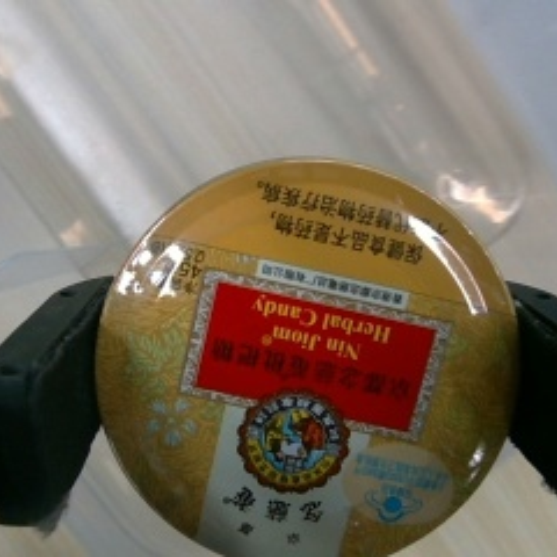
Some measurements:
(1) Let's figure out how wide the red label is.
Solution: 1.2cm
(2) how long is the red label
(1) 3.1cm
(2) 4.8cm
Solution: 1
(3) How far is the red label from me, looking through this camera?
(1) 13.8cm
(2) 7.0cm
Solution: 2
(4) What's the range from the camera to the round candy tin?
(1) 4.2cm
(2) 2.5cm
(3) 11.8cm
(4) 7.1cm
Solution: 4
